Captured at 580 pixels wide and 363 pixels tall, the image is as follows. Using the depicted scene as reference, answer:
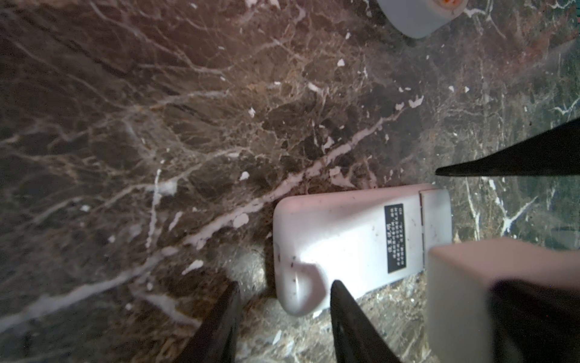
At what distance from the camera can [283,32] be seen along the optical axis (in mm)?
116

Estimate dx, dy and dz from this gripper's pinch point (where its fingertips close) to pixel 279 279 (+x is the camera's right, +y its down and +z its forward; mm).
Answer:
(-1, -6, 1)

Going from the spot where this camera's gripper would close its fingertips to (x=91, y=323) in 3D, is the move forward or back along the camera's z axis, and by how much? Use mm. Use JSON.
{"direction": "back", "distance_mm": 18}

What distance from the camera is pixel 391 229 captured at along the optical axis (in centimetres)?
12.2

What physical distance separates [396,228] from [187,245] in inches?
4.58

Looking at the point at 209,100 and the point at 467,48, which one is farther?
the point at 467,48

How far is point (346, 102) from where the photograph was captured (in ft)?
0.44

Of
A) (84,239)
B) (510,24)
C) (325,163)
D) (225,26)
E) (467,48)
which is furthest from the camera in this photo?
(510,24)

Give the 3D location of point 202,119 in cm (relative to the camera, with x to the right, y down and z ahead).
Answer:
(-3.8, -2.4, 9.6)

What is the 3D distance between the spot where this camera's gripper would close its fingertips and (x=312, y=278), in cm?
1.6

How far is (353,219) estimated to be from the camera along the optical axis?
4.30 inches

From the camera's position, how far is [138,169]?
0.278 feet

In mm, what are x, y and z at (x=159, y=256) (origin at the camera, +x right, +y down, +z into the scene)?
(-53, 32, 86)

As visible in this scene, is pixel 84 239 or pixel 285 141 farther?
pixel 285 141

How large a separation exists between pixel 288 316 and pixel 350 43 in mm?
164

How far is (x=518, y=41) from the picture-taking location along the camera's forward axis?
26.4 cm

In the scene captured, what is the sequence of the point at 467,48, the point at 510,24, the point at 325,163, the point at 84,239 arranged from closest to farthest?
the point at 84,239
the point at 325,163
the point at 467,48
the point at 510,24

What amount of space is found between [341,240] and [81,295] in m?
0.11

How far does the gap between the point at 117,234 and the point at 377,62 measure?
0.18 meters

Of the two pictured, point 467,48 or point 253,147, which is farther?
point 467,48

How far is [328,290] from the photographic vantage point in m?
0.10

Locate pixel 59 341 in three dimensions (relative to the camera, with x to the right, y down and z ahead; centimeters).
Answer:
(-8.0, 5.6, 7.3)

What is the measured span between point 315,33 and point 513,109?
29.1 centimetres

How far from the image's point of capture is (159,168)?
0.09m

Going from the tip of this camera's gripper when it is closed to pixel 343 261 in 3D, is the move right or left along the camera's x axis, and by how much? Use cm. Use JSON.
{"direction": "right", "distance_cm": 3.2}

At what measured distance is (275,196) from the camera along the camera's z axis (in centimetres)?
11.0

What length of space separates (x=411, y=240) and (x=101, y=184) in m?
0.16
